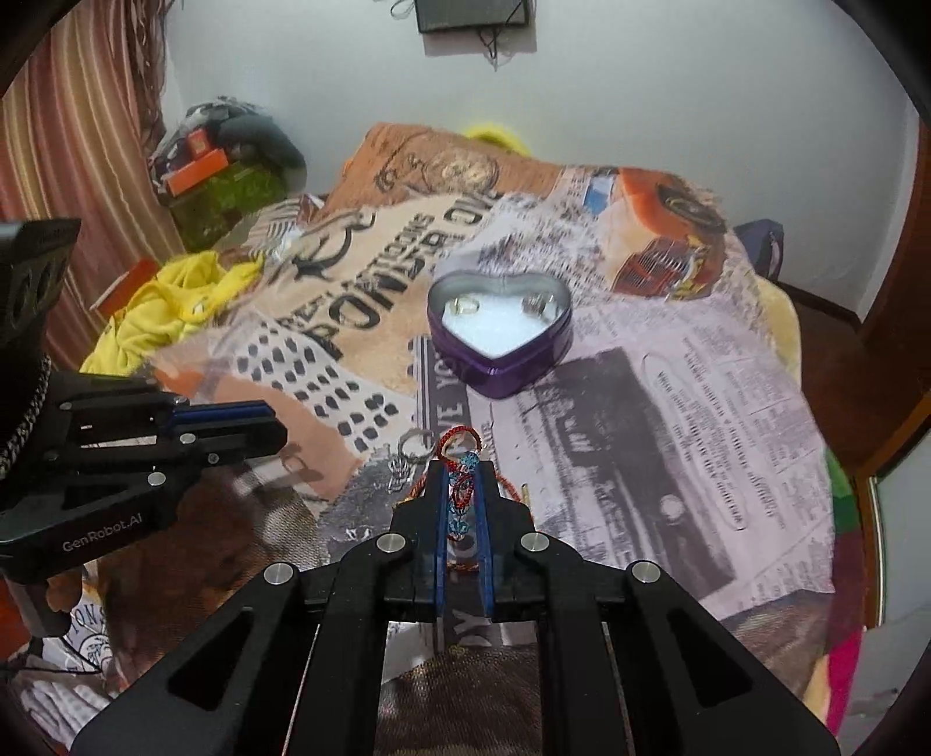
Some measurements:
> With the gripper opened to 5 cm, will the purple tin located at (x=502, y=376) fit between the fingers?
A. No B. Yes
A
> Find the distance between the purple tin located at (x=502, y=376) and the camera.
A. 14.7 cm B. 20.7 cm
B
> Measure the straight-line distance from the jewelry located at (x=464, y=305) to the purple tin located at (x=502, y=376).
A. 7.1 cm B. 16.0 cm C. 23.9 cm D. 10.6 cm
A
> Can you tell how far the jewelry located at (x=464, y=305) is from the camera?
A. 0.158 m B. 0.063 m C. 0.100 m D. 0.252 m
D
